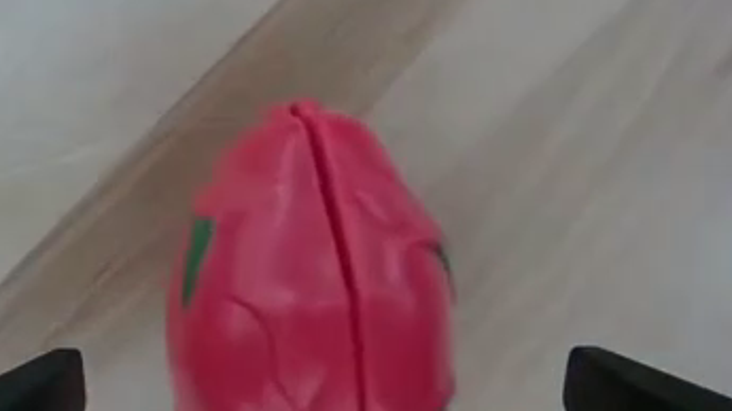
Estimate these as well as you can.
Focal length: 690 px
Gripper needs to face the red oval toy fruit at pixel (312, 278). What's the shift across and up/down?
Move 0.4 centimeters left and 2.1 centimeters up to align with the red oval toy fruit at pixel (312, 278).
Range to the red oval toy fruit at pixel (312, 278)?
I'd say 9.7 centimeters.
